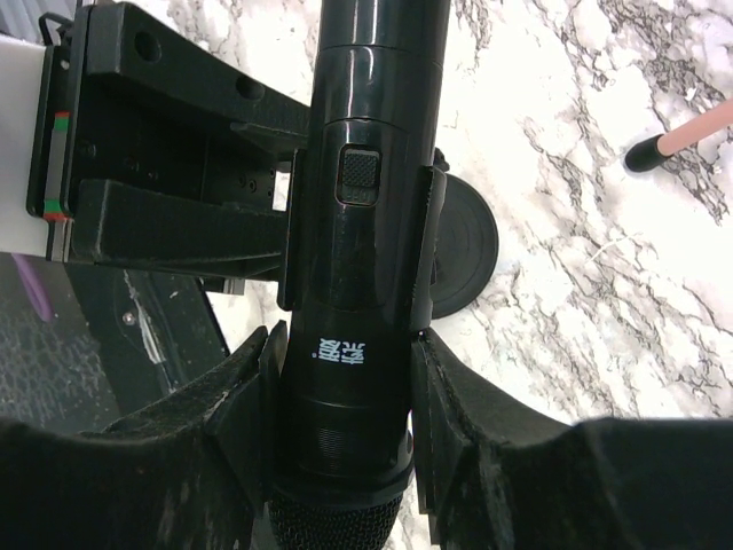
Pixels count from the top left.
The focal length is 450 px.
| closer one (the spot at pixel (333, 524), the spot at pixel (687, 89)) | spot at pixel (333, 524) |
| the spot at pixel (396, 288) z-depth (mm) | 117 |
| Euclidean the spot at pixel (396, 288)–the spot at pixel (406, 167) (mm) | 30 |
